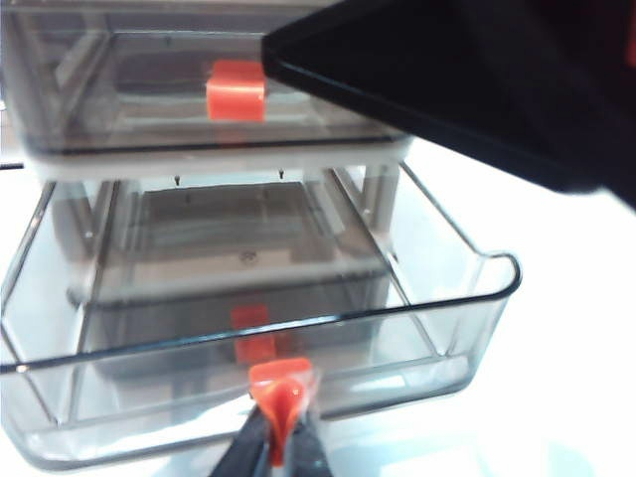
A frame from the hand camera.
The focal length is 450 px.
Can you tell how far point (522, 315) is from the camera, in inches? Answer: The camera is 9.8 inches from point (522, 315).
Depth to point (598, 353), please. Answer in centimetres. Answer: Roughly 23.0 centimetres.
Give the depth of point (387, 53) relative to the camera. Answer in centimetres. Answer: The camera is 11.2 centimetres from point (387, 53).
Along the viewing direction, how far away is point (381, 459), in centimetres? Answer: Estimated at 17.6 centimetres.
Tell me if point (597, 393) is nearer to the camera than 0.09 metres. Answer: no
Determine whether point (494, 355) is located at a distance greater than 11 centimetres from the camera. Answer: yes
